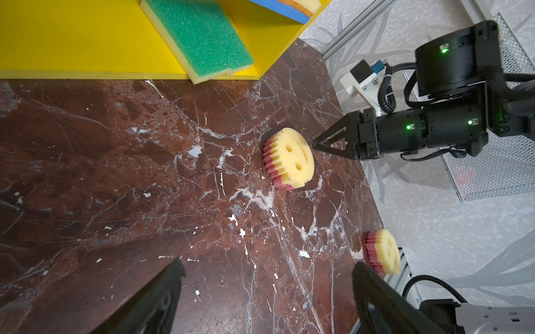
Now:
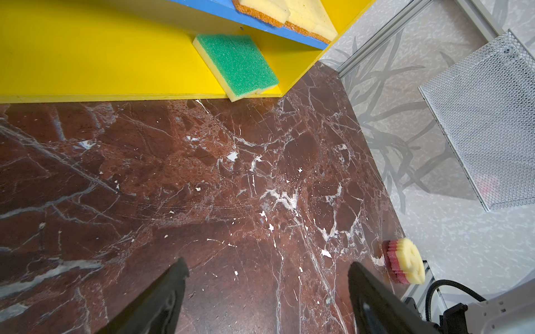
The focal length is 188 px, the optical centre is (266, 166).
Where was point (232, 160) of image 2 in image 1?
[195, 156]
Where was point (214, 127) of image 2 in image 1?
[171, 116]
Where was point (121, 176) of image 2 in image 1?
[27, 185]
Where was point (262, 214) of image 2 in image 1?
[232, 218]
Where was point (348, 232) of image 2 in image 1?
[327, 228]
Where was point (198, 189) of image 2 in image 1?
[147, 194]
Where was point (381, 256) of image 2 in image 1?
[360, 249]
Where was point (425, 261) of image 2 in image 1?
[400, 249]
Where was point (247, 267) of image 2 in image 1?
[211, 283]
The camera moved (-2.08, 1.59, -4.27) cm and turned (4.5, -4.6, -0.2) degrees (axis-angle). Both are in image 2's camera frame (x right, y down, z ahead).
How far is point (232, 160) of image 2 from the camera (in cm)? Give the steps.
Match in image 1: (195, 156)
Lens distortion: small
Without the rotation = (195, 156) rotated by (-4.5, 4.6, 0.2) degrees = (212, 171)
Shift in x = 212 - 232 = -20 px
Pixels from centre = 212 - 266 = -54 px
Depth = (focal length * move right - pixels from centre * move ahead) / shift = (188 * (-2.08) - (-54) * (-4.27)) / (-20) = (-391.04 - 230.58) / (-20) = -621.62 / (-20) = 31.1 cm
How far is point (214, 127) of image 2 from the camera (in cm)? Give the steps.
Match in image 1: (171, 116)
Lens distortion: small
Without the rotation = (171, 116) rotated by (-4.5, 4.6, 0.2) degrees = (191, 133)
Shift in x = 191 - 214 = -23 px
Pixels from centre = 191 - 266 = -75 px
Depth = (focal length * move right - pixels from centre * move ahead) / shift = (188 * (-2.08) - (-75) * (-4.27)) / (-23) = (-391.04 - 320.25) / (-23) = -711.29 / (-23) = 30.9 cm
